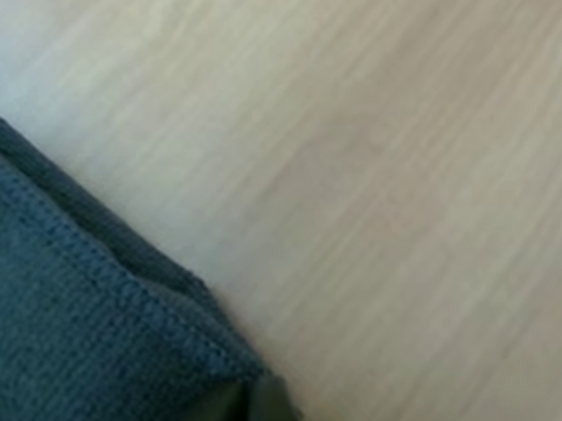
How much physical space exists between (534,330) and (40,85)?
6.16 inches

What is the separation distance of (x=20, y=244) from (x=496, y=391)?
115 mm

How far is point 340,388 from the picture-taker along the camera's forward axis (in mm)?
134

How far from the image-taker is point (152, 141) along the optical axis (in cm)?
16.3

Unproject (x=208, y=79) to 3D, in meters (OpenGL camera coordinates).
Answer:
(-0.021, 0.038, -0.168)

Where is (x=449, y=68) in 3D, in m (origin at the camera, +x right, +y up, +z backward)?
(0.049, 0.041, -0.160)

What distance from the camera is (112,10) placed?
0.591ft

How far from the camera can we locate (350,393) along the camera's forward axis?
133mm

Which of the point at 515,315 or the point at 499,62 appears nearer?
the point at 515,315

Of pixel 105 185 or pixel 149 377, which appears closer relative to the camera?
pixel 149 377

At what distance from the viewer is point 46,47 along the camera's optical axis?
0.178 m

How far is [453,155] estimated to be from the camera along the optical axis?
151mm

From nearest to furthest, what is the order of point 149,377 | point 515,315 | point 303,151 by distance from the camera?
point 149,377 < point 515,315 < point 303,151

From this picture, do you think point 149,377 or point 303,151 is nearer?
point 149,377

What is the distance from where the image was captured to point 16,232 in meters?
0.125

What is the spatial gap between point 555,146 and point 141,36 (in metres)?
0.126

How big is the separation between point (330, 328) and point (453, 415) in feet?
0.120

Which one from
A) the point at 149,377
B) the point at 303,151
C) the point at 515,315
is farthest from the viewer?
the point at 303,151

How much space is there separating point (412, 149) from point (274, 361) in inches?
2.69

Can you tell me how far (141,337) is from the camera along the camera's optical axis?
11.4 centimetres

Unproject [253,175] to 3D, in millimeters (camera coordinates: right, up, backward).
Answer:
(-8, 10, -156)

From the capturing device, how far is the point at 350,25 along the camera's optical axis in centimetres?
16.9

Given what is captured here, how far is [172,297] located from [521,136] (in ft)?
0.335
